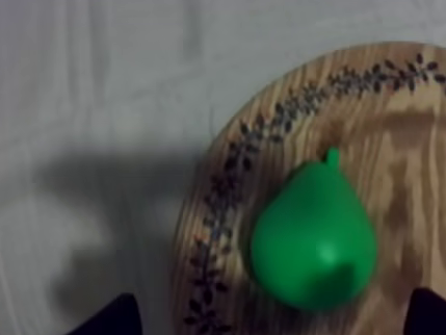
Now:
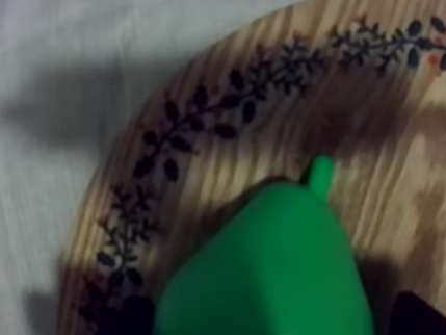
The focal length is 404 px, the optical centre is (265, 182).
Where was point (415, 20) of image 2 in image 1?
[375, 63]
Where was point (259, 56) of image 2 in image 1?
[290, 95]
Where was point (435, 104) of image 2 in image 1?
[393, 112]
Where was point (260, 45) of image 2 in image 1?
[290, 88]
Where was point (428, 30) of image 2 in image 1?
[384, 68]
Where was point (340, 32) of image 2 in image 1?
[333, 76]
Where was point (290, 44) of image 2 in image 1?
[307, 86]
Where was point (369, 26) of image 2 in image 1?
[349, 71]
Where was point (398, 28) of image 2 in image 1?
[366, 70]
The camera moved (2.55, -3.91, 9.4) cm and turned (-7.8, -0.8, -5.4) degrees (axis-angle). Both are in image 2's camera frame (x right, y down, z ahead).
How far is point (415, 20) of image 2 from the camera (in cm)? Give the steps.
Match in image 1: (375, 63)
Lens distortion: too large to triangulate
Depth ≈ 13.3 cm
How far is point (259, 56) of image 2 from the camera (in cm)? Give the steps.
Match in image 1: (290, 95)
Lens distortion: too large to triangulate
Depth ≈ 13.5 cm
